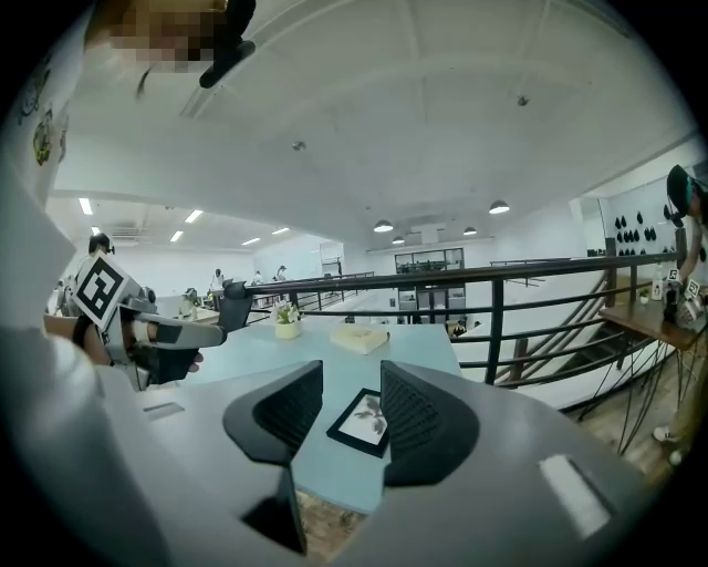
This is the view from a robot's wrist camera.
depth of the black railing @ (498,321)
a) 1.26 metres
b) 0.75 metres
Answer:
b)
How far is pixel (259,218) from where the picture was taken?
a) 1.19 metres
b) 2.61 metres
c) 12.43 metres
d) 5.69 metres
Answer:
b)
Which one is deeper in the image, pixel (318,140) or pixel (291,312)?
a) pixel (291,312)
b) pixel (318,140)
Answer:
b)
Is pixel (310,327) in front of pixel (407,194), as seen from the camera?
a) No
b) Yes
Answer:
b)
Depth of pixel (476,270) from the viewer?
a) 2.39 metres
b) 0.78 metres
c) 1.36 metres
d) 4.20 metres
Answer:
b)
